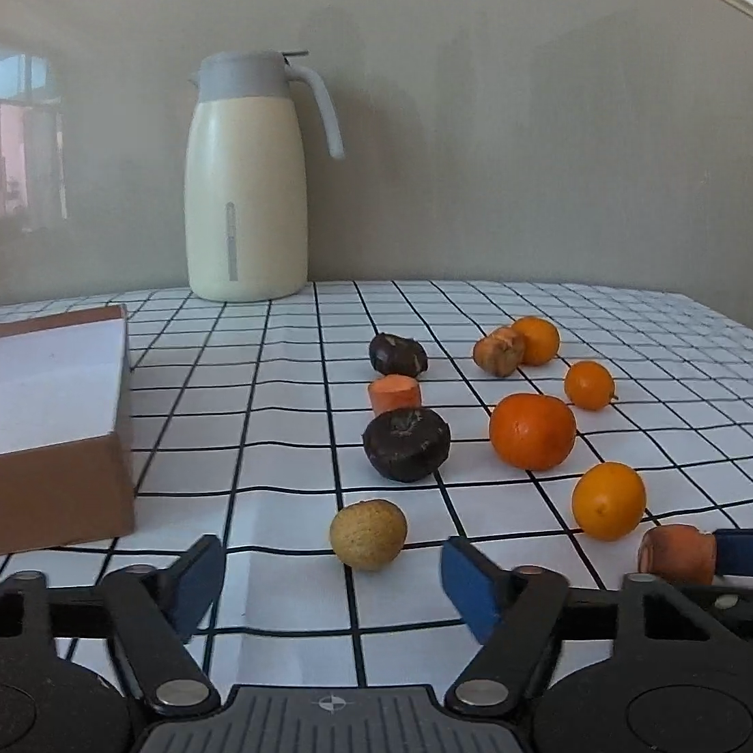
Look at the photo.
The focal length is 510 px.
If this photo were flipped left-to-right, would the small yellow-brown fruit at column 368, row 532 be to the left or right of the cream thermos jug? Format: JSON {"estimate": "left"}
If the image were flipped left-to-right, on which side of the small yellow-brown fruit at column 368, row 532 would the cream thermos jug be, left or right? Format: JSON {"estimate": "right"}
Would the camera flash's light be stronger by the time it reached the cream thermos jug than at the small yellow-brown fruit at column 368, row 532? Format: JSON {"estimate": "no"}
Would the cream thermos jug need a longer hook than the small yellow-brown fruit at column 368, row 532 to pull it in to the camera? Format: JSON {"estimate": "yes"}
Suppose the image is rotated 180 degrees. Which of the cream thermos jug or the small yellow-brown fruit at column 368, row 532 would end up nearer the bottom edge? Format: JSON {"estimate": "the cream thermos jug"}
